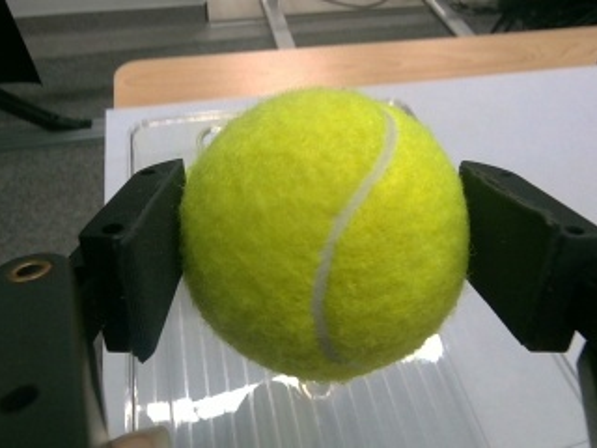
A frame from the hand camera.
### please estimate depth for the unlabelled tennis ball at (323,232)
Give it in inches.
Around 3.1 inches.

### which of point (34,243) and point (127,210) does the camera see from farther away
Point (34,243).

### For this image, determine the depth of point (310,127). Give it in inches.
Around 3.3 inches.

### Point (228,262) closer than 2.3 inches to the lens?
No.

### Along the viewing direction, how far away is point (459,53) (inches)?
Around 18.1 inches.

